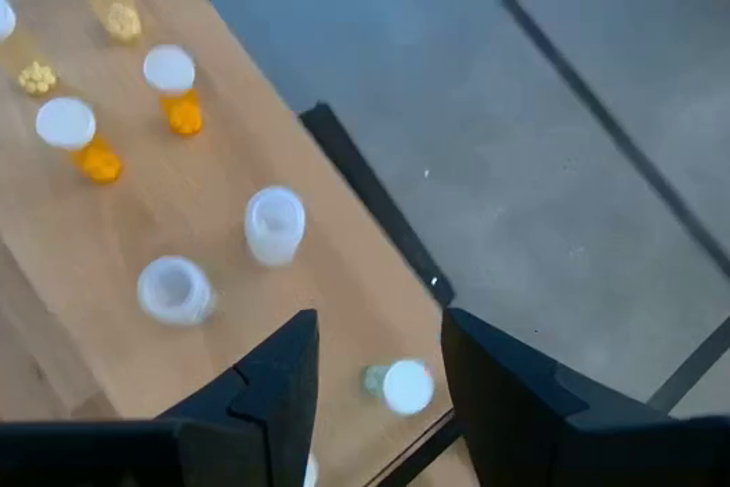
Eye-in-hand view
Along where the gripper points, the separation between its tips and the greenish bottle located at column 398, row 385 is 9.2 centimeters.
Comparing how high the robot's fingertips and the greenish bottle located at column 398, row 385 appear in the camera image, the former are higher.
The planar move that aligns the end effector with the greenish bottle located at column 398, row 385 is 1.6 centimeters to the right and 8.8 centimeters down.
